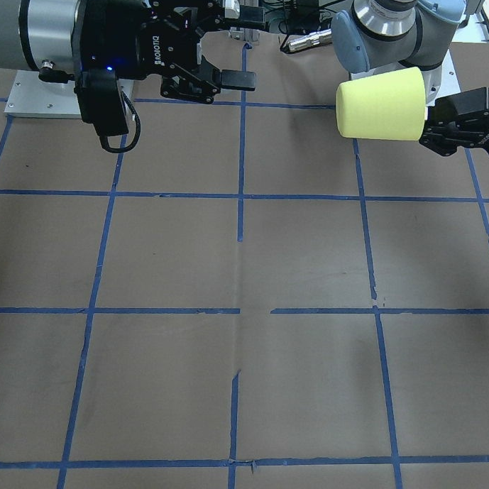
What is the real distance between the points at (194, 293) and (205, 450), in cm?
25.6
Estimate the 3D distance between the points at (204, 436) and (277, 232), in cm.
37.8
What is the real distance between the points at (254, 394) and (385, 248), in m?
0.362
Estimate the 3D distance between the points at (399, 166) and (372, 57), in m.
0.228
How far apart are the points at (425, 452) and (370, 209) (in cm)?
44.4
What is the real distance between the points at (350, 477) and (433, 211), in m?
0.514
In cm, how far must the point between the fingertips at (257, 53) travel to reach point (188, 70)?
7.4
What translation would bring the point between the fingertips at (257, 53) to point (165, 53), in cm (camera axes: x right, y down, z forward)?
-8.9, 1.0, -2.7
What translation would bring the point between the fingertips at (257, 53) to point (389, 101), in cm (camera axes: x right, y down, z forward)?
13.6, 5.1, -0.5
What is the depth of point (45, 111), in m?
1.039
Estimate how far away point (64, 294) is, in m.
0.853
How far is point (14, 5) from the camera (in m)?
0.448
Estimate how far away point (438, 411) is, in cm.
78.3
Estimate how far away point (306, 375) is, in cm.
80.2
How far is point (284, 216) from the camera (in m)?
0.948
